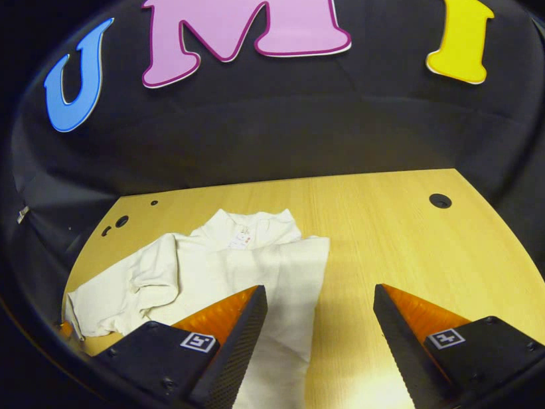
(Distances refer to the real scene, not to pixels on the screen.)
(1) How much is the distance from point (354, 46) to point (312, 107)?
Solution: 0.155 m
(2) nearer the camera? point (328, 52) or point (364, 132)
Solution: point (328, 52)
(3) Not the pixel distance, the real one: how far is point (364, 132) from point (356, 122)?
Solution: 0.035 m
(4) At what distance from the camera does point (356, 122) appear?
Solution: 0.369 m
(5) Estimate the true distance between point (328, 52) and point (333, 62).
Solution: 0.022 m
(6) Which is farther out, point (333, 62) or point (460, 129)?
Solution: point (460, 129)
